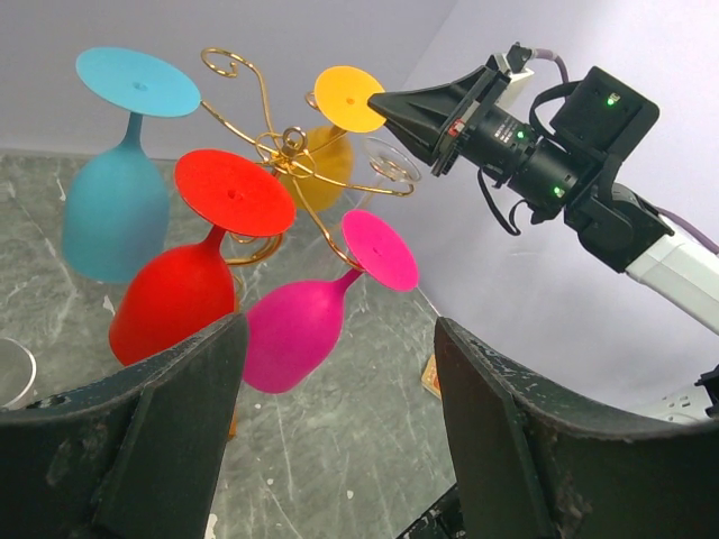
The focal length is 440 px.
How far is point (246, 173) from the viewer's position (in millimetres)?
285

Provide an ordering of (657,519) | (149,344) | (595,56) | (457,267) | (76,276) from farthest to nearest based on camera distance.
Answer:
1. (457,267)
2. (595,56)
3. (76,276)
4. (149,344)
5. (657,519)

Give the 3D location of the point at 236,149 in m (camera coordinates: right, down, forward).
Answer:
(-0.248, -0.250, 0.894)

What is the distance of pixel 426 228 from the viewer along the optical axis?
39.09 inches

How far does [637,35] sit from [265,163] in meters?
0.703

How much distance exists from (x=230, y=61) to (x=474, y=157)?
0.501 m

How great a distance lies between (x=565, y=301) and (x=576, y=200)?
1.528ft

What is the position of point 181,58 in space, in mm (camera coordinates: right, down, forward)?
(-277, -335, 683)

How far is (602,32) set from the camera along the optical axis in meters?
0.737

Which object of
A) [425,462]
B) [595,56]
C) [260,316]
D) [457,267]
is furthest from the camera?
[457,267]

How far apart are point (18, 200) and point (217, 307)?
45.7cm

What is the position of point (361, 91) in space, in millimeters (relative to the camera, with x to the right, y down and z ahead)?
(3, -176, 426)

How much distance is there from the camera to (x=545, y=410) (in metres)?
0.077

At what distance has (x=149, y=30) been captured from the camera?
0.627m

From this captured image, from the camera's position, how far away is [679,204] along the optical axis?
70.0 centimetres

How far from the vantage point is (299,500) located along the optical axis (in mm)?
507

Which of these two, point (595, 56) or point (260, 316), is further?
point (595, 56)

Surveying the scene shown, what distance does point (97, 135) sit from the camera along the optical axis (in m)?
0.707

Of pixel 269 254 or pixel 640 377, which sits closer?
pixel 269 254

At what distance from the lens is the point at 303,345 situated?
1.154ft

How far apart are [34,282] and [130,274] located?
0.787 ft

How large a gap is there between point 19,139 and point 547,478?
0.816m

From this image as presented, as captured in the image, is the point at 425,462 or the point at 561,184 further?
the point at 425,462
